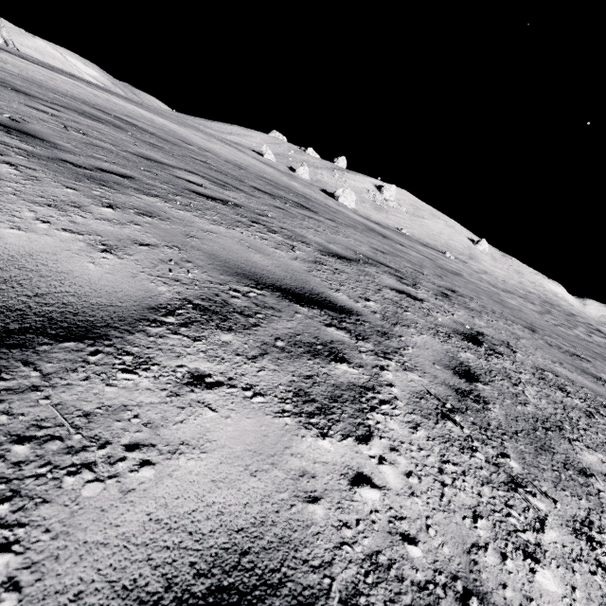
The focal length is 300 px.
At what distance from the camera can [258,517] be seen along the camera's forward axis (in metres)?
0.84

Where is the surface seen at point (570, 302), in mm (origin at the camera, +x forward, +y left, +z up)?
(70438, -62183, 110)

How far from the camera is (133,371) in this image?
1098 mm

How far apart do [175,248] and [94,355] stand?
120 cm

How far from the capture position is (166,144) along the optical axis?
367 inches

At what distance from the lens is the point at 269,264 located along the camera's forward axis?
9.02ft

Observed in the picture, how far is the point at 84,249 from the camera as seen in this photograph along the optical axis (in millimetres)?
1663

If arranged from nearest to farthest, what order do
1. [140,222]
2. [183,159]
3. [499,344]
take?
[140,222] → [499,344] → [183,159]

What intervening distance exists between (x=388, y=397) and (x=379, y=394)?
6cm

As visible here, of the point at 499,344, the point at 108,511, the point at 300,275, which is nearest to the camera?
the point at 108,511

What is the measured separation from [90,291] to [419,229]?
5987 centimetres

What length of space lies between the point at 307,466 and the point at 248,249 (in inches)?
87.2

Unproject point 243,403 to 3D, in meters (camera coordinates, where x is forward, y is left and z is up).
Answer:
(1.17, 0.23, -0.39)

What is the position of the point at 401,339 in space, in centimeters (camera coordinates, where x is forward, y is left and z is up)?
(246, -79, -30)

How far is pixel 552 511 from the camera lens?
1.31 meters

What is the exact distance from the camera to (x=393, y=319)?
2873 millimetres

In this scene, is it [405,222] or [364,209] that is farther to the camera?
[405,222]

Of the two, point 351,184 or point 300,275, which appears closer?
point 300,275

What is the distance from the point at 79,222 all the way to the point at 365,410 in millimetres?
2024

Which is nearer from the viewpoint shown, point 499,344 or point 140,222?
point 140,222

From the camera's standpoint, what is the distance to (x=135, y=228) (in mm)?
2150

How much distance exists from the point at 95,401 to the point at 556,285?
313 feet

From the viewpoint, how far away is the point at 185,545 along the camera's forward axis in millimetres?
726
